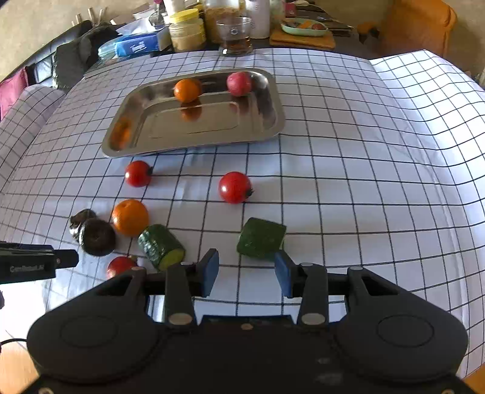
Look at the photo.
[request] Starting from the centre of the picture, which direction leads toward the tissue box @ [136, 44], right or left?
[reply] left
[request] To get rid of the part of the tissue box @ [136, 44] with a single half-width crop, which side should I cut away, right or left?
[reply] left
